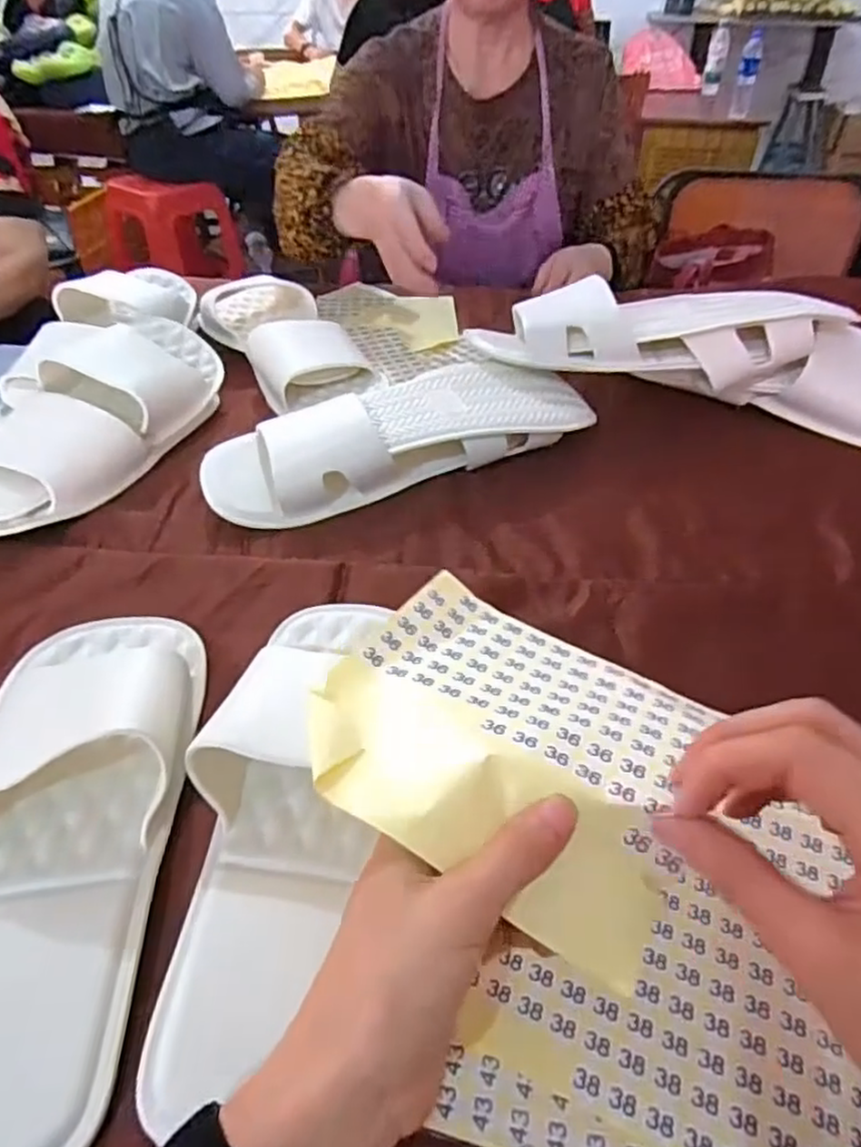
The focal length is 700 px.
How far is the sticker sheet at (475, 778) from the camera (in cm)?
30.5
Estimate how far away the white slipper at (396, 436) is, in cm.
58.1
